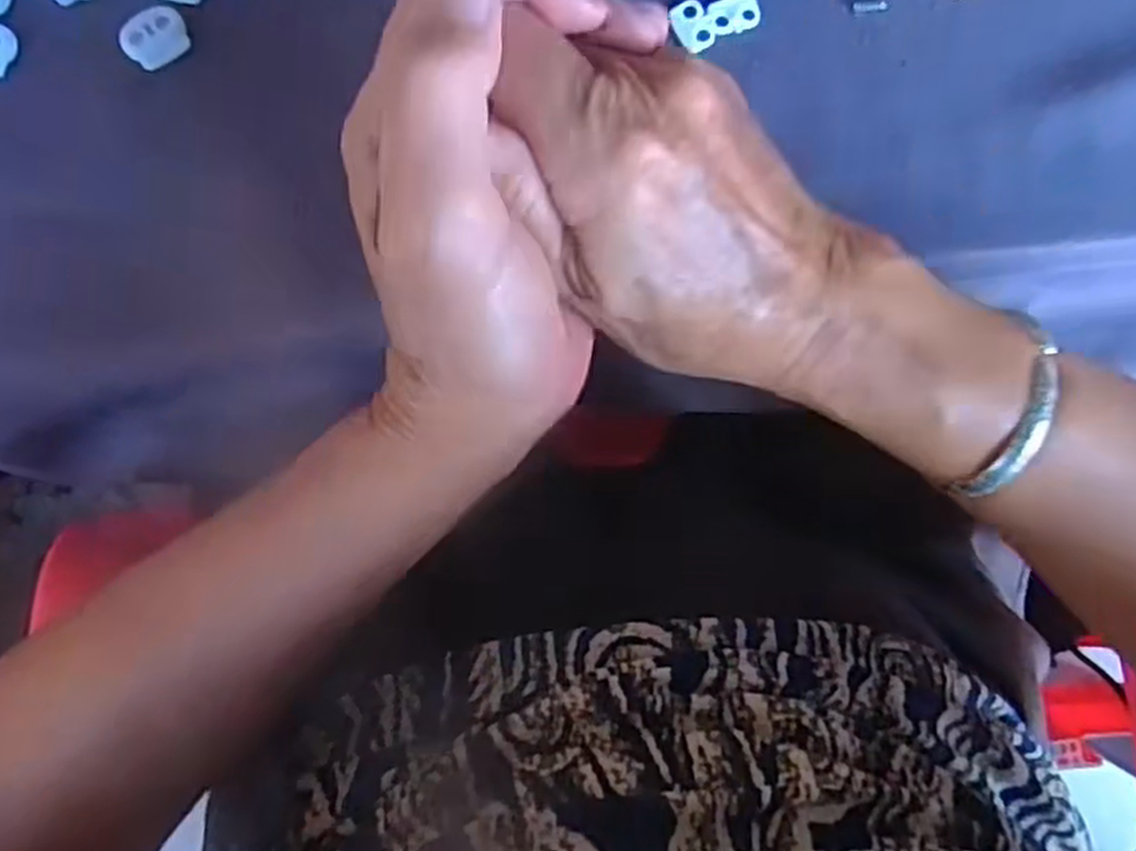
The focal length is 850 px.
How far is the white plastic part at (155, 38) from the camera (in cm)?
29.9
